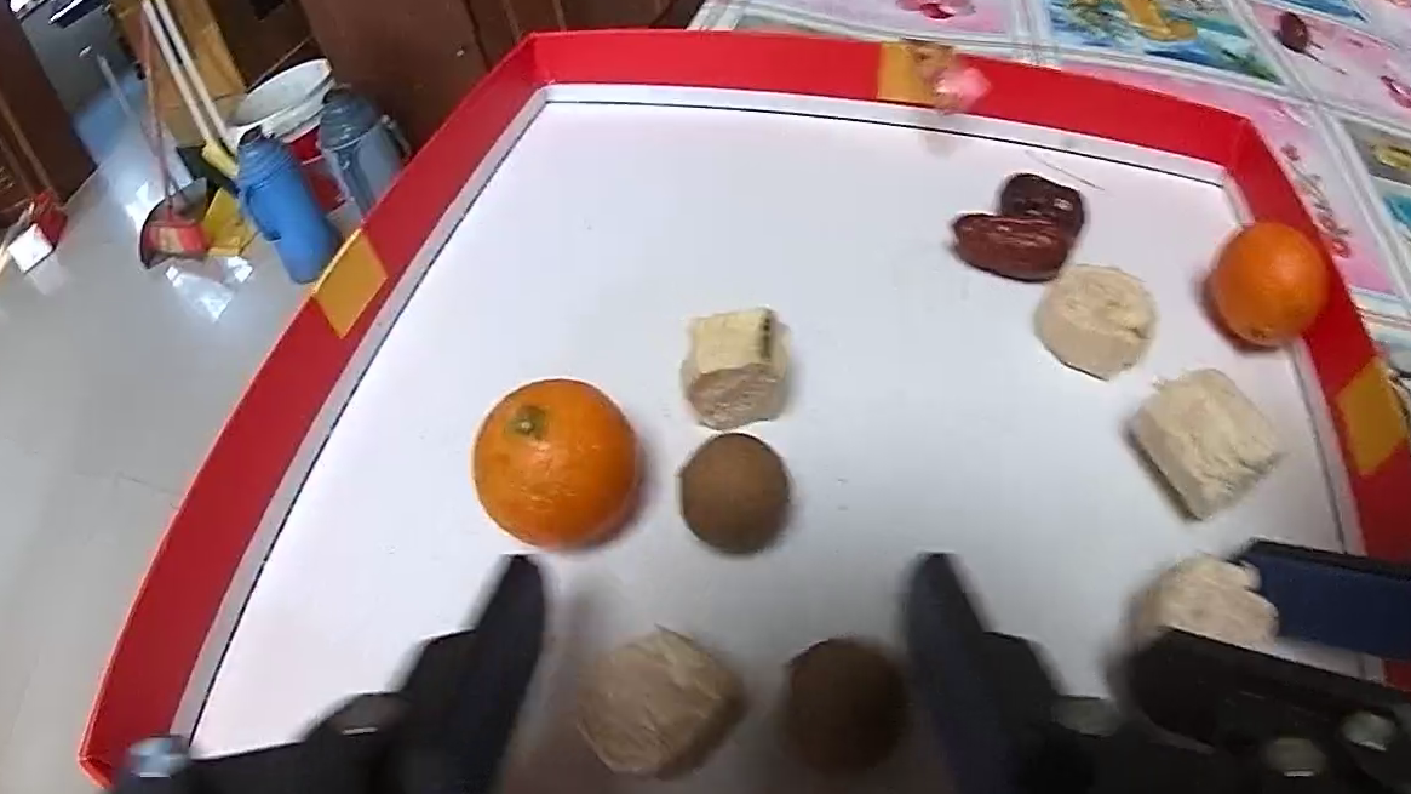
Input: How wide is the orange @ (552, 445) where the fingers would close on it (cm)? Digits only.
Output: 3.1
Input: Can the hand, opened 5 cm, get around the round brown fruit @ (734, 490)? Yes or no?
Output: yes
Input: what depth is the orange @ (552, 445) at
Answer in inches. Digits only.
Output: 5.1
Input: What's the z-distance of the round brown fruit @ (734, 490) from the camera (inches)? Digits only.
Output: 5.2
